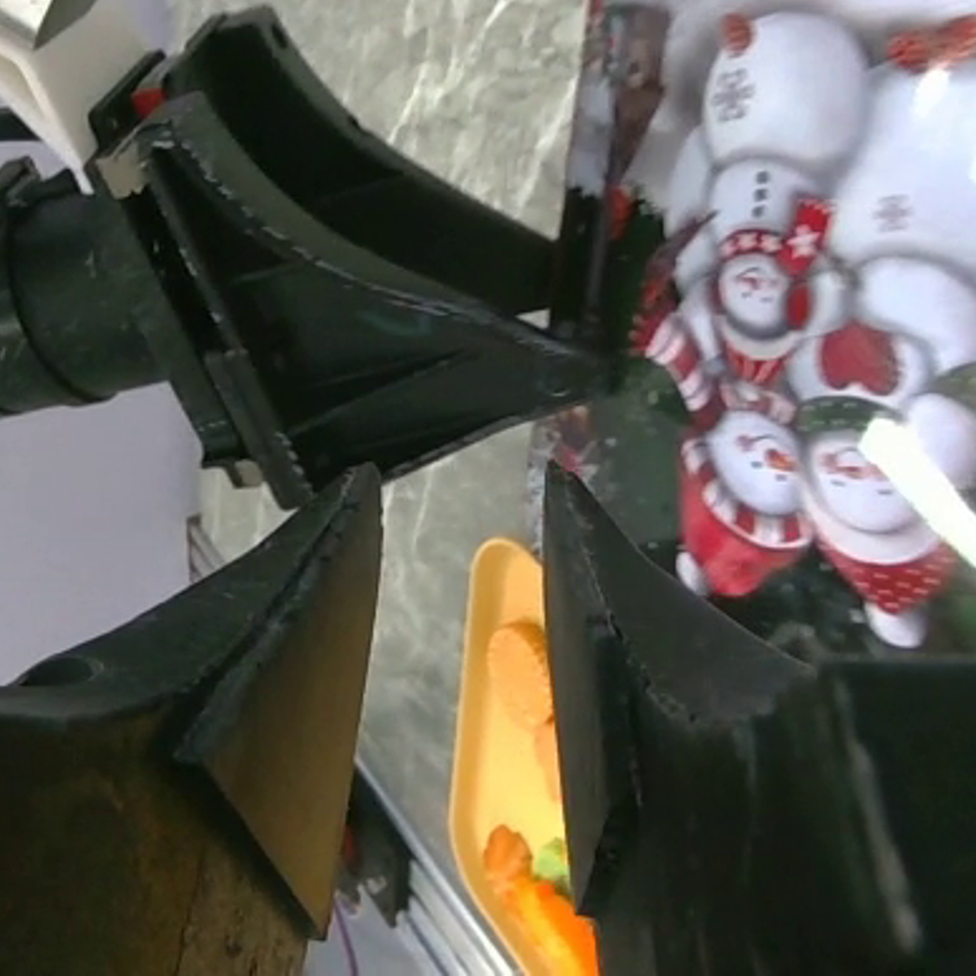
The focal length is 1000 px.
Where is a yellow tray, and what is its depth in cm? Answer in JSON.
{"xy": [500, 788], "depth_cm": 47.6}
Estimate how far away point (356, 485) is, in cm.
13.7
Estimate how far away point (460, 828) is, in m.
0.51
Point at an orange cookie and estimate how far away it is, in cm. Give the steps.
Position in the image: (515, 654)
Endpoints: (513, 624), (524, 727)
Span in pixels = √((524 - 513)² + (727 - 624)²) = 104 px
Actual span ≈ 4.5 cm
Depth = focal length × actual span / span in pixels = 1000 × 4.5 / 104 = 43.3 cm
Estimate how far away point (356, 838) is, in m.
0.63
